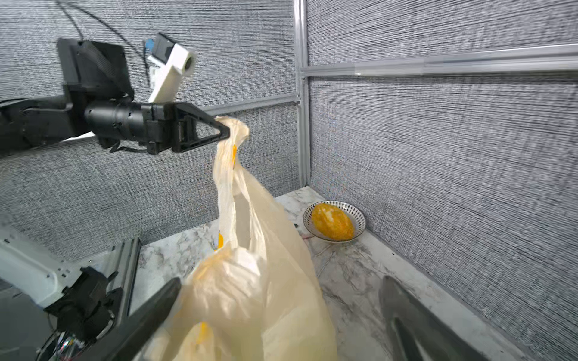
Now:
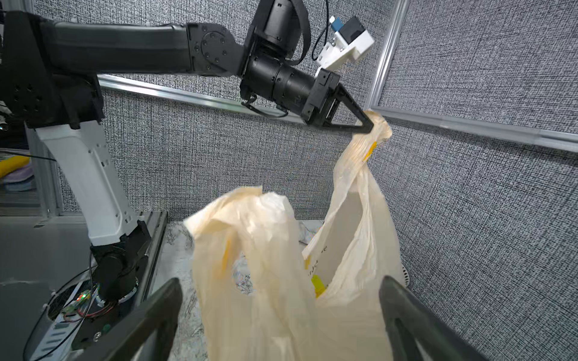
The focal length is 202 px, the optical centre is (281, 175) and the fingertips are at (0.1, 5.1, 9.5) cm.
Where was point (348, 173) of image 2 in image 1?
[225, 180]
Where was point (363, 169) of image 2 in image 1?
[236, 172]
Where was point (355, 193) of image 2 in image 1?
[239, 193]
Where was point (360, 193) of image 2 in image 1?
[242, 192]
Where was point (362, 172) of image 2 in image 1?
[237, 175]
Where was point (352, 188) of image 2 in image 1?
[235, 190]
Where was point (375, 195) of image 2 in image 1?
[257, 188]
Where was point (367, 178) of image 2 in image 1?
[244, 178]
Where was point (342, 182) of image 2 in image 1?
[224, 189]
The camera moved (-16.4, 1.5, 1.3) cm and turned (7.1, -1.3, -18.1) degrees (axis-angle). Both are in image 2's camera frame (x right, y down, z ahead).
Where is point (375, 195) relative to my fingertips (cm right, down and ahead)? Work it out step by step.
Match in image 1: (257, 188)
Lens distortion: small
Corrected for the turn = (257, 188) rotated by (-7.1, 1.3, 18.1) degrees = (254, 205)
Disparity in x = 254 - 375 = -121 px
Pixels from centre = 254 - 281 = -27 px
Depth = (focal length × move right - pixels from centre × move ahead) / disparity = (202 × (-16.4) - (-27) × 1.3) / (-121) = (-3312.8 - (-35.1)) / (-121) = -3277.7 / (-121) = 27.1 cm
Right of the camera ≈ 12.6 cm
Down from the camera ≈ 2.5 cm
Offset = (right, down, depth) - fingertips = (12.6, 2.5, 27.1) - (0.1, 5.1, 9.5) = (12.5, -2.6, 17.6) cm
Between the fingers? no
